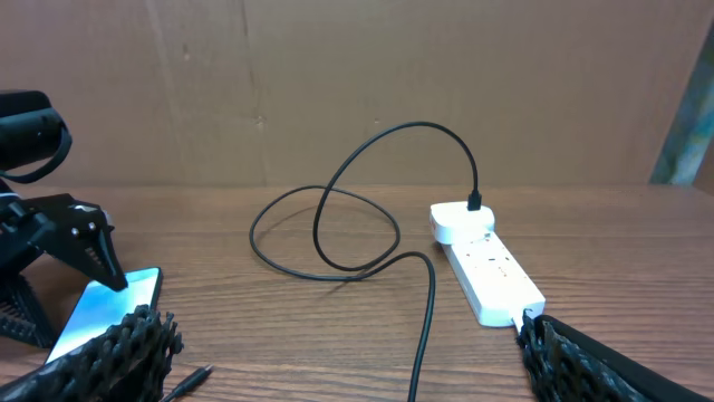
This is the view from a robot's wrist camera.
Prompt: What's the forward offset of the phone from the fingertips along the tool axis? Tell me briefly.
Response: 20.7 cm.

Prompt: Looking at the image, does the phone sit to the right of the end effector?
Response: no

